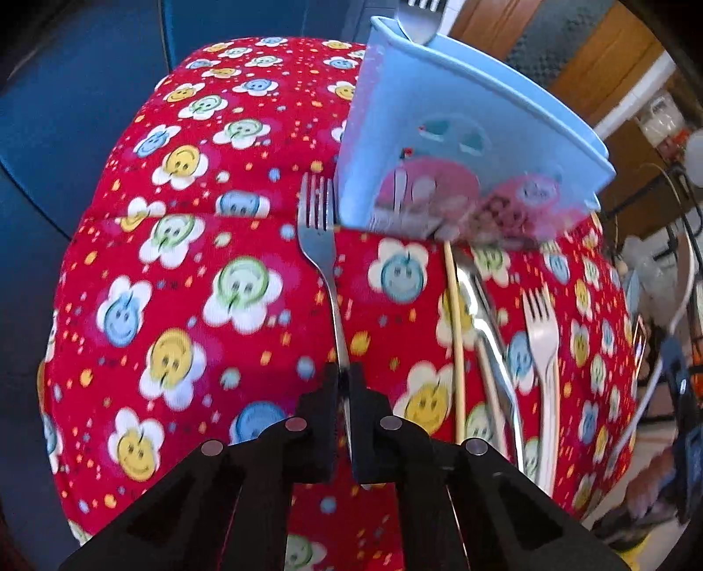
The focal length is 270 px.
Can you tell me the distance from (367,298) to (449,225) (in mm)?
68

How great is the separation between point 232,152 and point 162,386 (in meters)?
0.155

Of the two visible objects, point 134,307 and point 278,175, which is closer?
point 134,307

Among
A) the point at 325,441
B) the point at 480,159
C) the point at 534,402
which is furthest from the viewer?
the point at 534,402

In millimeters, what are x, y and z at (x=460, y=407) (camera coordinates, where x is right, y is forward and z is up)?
(62, 130, -58)

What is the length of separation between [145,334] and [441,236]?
0.597 feet

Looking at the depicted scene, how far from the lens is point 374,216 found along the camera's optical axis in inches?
5.80

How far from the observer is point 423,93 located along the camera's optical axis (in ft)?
0.244

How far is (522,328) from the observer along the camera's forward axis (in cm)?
15.5

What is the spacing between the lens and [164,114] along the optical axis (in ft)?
0.498

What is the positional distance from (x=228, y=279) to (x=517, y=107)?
0.155 m

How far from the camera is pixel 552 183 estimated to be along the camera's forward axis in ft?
0.345

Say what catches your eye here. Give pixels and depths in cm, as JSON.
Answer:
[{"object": "light blue utensil box", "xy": [462, 145], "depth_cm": 9.4}, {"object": "chopstick", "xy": [454, 325], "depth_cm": 14.3}, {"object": "red smiley tablecloth", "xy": [176, 286], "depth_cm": 12.4}, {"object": "metal fork", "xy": [318, 233], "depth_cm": 14.9}, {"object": "white plastic fork", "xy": [543, 334], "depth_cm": 14.9}, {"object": "metal utensil", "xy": [488, 316], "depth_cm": 15.0}]

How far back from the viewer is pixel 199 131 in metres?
0.155

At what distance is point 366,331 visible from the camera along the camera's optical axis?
0.447ft

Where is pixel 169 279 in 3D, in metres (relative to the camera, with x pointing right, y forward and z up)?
(-0.095, 0.124, 0.012)

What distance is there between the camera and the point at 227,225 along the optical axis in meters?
0.141

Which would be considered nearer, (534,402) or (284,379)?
(284,379)
